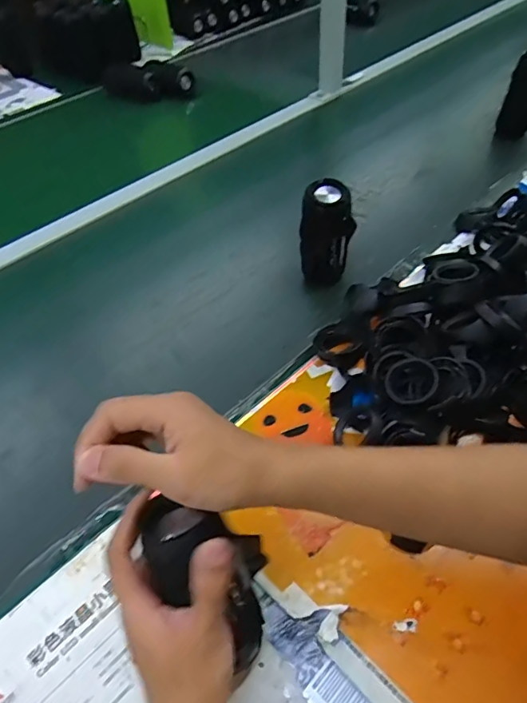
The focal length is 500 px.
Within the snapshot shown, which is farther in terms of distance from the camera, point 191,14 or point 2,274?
point 191,14

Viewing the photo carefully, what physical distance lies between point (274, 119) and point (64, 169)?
0.64 meters

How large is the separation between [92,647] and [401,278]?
0.59 meters

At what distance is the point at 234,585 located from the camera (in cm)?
38.4

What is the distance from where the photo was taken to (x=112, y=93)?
1.36 m

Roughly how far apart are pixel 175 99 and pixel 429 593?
1.33 metres

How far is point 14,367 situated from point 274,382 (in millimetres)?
738

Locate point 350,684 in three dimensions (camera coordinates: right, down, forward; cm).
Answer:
(7.2, 27.4, 41.0)

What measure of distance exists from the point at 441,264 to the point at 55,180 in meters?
1.25

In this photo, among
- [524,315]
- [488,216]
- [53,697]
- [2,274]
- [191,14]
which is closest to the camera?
[53,697]

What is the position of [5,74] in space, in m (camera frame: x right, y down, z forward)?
(-0.770, -0.827, 1.491)

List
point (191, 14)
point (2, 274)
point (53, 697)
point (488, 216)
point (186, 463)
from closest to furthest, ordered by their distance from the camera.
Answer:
point (186, 463), point (53, 697), point (488, 216), point (2, 274), point (191, 14)

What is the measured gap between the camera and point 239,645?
37.9cm

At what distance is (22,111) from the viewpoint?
4.332 ft

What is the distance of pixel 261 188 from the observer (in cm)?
114.6

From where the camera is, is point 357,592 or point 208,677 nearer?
point 208,677

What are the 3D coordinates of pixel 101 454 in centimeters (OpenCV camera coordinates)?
(-10.7, 6.8, 32.7)

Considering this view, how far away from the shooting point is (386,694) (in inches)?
15.85

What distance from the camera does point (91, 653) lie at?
1.434ft

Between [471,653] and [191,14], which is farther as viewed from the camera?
[191,14]

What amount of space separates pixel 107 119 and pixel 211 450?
4.459 ft

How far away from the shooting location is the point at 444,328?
0.59m

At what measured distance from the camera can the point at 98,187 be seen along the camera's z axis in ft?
4.98
